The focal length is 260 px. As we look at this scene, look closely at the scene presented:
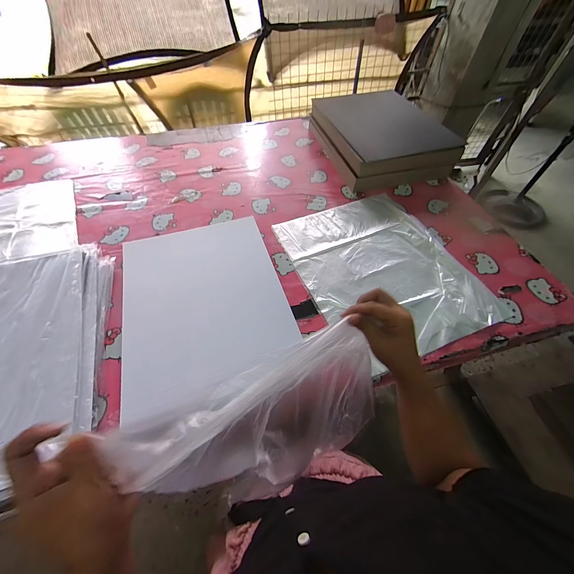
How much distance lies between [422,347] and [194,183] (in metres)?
0.891

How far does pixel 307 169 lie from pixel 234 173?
0.277 m

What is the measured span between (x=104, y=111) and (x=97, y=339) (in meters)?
1.772

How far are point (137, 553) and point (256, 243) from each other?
49.54 inches

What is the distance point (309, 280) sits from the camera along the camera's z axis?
69.2 cm

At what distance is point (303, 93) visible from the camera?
175.2 centimetres

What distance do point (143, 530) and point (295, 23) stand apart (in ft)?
8.366

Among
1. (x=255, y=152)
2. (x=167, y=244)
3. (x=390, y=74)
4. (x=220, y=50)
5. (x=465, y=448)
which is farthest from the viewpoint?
(x=390, y=74)

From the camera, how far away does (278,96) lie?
1714 mm

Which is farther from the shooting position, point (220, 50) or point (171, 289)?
point (220, 50)

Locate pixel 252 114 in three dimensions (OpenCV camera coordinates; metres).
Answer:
(-0.234, -1.157, 1.749)

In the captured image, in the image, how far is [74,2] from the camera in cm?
124.0

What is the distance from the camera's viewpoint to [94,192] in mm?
906

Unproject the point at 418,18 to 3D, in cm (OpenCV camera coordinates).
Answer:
(82.7, -169.1, 164.6)

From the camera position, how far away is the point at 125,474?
0.219 m

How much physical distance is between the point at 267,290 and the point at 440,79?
6.826 ft

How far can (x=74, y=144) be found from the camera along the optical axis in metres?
1.076

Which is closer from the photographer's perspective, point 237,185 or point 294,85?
point 237,185

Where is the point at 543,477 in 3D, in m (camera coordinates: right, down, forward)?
(1.069, 0.796, 1.089)

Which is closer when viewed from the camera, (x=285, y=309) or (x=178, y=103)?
(x=285, y=309)

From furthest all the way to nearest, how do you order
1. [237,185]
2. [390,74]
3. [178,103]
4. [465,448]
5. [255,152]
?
[390,74]
[178,103]
[255,152]
[237,185]
[465,448]

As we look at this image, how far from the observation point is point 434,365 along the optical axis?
1.930 feet

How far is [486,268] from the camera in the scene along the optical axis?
721 mm
